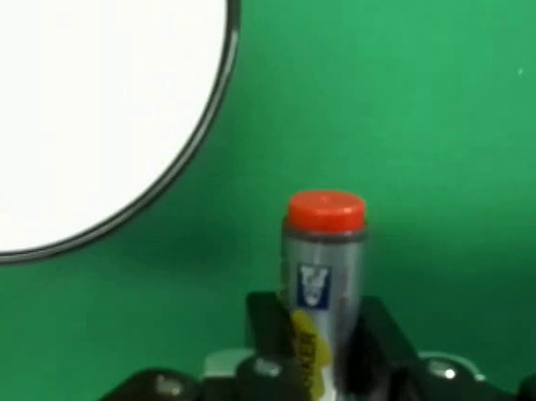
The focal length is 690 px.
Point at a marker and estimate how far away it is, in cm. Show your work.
Pixel: (327, 214)
Opposite edges: (286, 306), (358, 313)
Span in the image = sqrt((358 - 286)**2 + (313 - 306)**2) = 72 px
Real span ~ 1.6 cm
Depth = focal length * real span / span in the image = 690 * 1.6 / 72 = 15.3 cm
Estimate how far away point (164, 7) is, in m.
0.201
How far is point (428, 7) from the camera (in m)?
0.204
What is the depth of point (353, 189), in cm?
21.0
